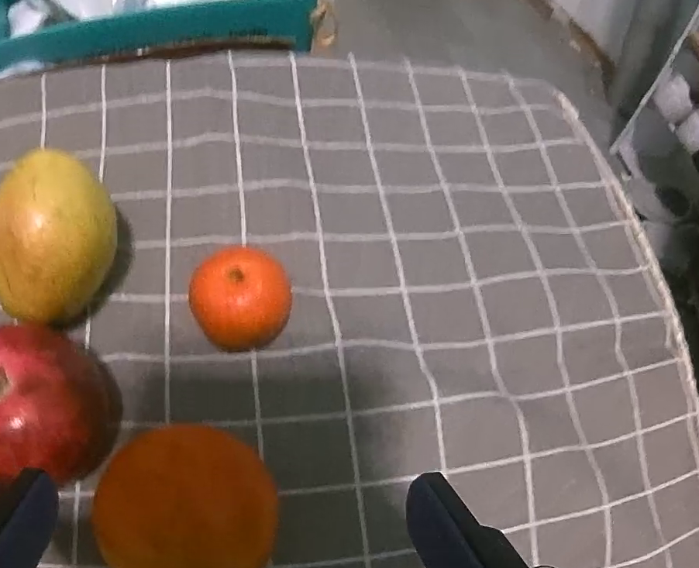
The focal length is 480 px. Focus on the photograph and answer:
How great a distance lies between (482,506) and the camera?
0.20 m

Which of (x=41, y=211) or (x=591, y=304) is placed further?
(x=591, y=304)

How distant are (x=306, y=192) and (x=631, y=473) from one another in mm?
233

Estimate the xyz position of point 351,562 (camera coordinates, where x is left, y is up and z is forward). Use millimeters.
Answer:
(-6, -113, 174)

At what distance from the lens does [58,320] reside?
0.594ft

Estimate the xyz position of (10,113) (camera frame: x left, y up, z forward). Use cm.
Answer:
(20.5, 12.0, 23.6)

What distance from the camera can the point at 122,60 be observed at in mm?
387

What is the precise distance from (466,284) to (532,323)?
4.2 centimetres

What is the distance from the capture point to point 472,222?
27.3cm

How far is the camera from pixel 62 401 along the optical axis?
13.8cm

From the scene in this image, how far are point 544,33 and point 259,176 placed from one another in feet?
4.83

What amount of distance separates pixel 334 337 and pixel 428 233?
0.09 m

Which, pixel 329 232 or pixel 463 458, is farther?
pixel 329 232

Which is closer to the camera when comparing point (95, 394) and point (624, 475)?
point (95, 394)

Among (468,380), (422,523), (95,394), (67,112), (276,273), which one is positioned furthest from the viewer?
(67,112)

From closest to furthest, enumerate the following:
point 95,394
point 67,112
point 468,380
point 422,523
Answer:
1. point 422,523
2. point 95,394
3. point 468,380
4. point 67,112

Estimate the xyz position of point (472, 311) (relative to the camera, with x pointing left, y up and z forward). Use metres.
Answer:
(-0.065, -0.013, 0.246)

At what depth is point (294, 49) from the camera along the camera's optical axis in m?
0.45

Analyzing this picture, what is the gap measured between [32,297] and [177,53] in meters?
0.34

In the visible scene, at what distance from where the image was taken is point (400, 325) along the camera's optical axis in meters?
0.24

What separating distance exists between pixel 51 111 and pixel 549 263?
310 mm

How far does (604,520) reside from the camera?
0.625 feet

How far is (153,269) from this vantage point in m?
0.23
